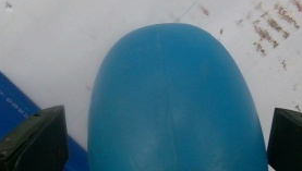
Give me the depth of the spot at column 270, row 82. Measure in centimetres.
22.2cm.
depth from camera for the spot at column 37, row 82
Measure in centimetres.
It's about 22.2cm away.
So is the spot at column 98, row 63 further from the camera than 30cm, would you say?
No
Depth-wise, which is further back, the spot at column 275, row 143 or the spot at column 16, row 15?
the spot at column 16, row 15
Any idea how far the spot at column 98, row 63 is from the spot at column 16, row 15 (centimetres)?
About 8.3cm, straight-line.
